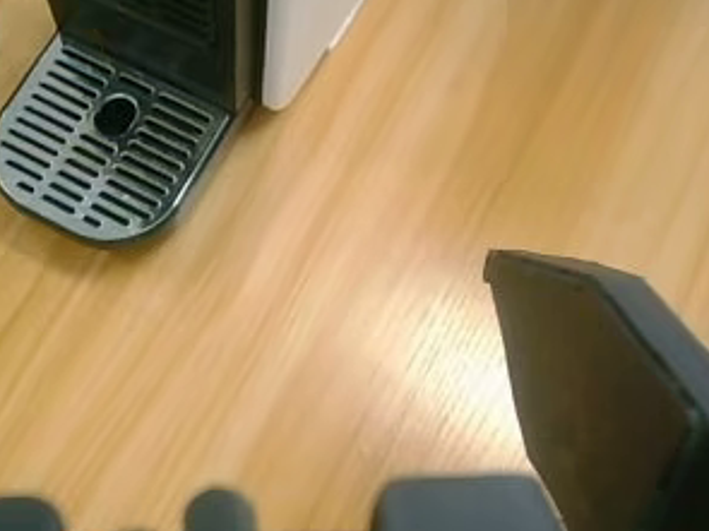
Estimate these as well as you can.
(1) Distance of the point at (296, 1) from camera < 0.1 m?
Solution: Nope
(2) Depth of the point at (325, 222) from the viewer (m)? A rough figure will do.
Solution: I'd say 0.31 m.
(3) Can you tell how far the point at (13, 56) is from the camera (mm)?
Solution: The depth is 312 mm.
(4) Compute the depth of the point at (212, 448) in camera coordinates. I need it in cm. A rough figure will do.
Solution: Somewhere near 26 cm.
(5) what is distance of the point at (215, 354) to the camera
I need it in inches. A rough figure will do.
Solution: Around 11 in.
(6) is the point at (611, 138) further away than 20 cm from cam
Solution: Yep
